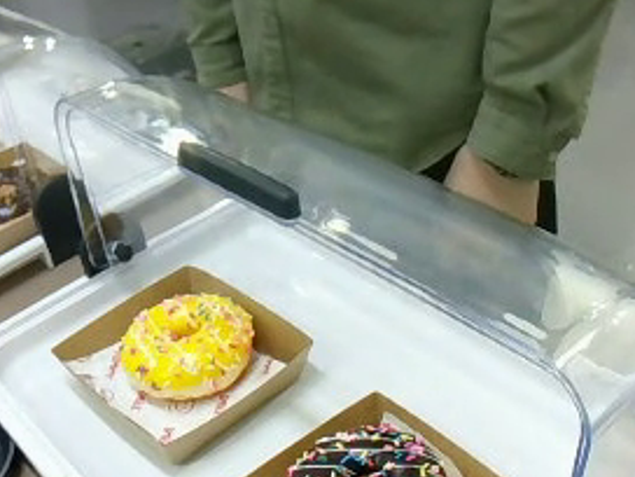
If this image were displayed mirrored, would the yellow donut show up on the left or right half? right
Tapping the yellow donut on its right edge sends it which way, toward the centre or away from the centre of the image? away from the centre
